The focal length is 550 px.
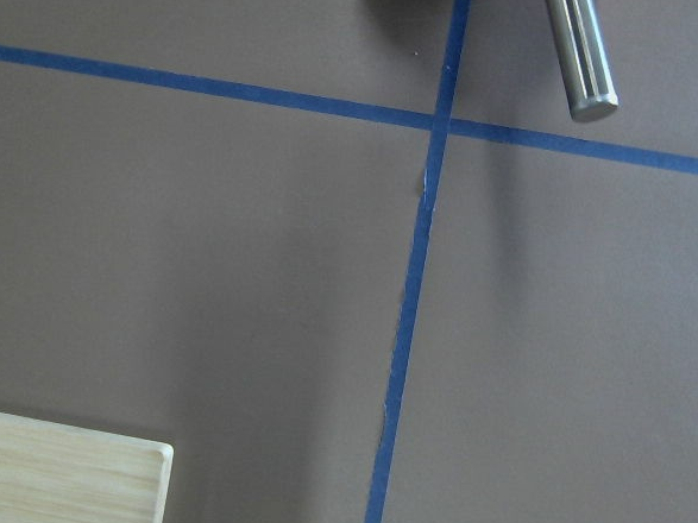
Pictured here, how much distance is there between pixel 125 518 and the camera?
333 millimetres

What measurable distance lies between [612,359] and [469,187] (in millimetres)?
139

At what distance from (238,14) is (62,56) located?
0.387ft

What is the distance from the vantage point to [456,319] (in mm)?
342

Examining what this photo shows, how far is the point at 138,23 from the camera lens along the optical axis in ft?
1.18

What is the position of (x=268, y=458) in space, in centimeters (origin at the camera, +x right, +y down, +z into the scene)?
(-5.0, 12.2, 34.2)

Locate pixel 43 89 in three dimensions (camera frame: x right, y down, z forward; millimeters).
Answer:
(-198, -112, 359)

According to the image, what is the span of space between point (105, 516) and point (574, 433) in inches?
11.43

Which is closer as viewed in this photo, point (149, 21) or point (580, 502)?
point (580, 502)

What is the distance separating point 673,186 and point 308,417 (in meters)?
0.27

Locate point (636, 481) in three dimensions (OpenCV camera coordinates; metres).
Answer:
(0.176, 0.135, 0.333)

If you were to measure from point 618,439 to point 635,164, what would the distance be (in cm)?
17.1

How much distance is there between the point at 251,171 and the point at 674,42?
281 millimetres

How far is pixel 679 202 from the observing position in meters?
0.34

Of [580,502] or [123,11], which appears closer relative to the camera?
[580,502]

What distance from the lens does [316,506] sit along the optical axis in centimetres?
33.9

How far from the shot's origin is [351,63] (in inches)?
13.87

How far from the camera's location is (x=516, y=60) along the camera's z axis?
0.35 meters

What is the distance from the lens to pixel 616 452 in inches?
13.16

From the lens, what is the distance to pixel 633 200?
341mm
